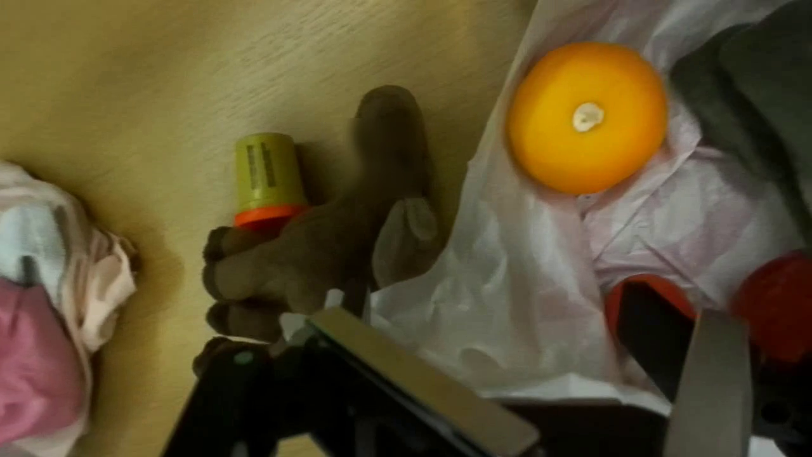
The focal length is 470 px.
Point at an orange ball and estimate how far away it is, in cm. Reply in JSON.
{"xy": [587, 116], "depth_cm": 21.8}
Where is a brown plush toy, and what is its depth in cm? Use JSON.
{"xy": [269, 278], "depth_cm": 27.9}
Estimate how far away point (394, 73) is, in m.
0.299
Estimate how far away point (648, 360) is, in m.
0.142
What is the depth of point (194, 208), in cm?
35.3
